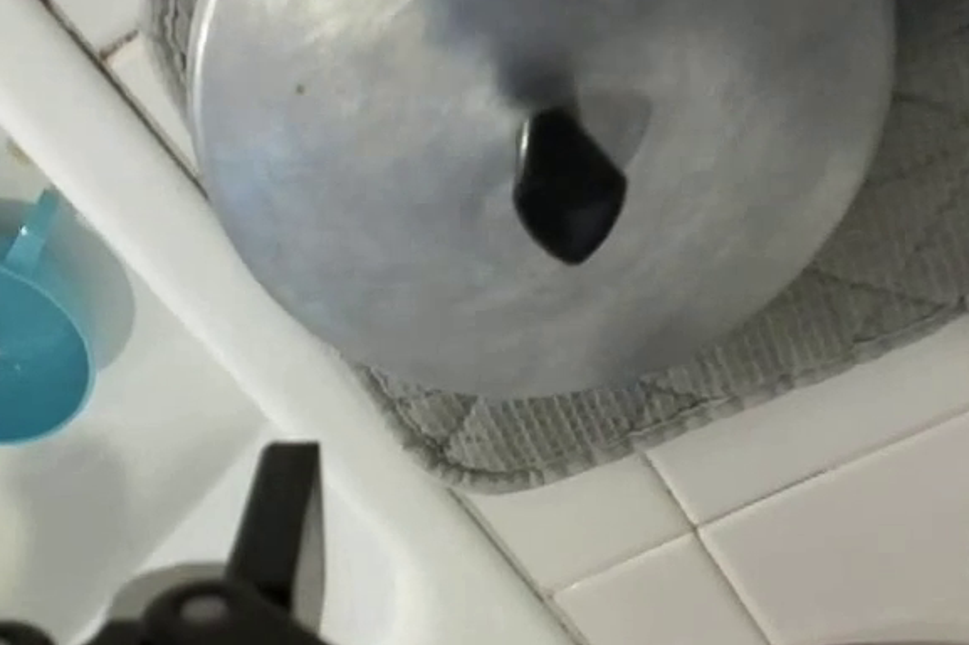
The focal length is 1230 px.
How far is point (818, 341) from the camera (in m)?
0.333
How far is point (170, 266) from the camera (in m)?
0.321
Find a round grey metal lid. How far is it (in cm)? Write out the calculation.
Position in the image: (544, 19)
Edge pixels: (191, 86), (891, 32)
Span in pixels = sqrt((891 - 191)^2 + (86 - 32)^2) = 702 px
True span: about 14.6 cm
Distance = focal length * true span / span in pixels = 1230 * 14.6 / 702 = 25.6 cm
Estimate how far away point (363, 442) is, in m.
0.352
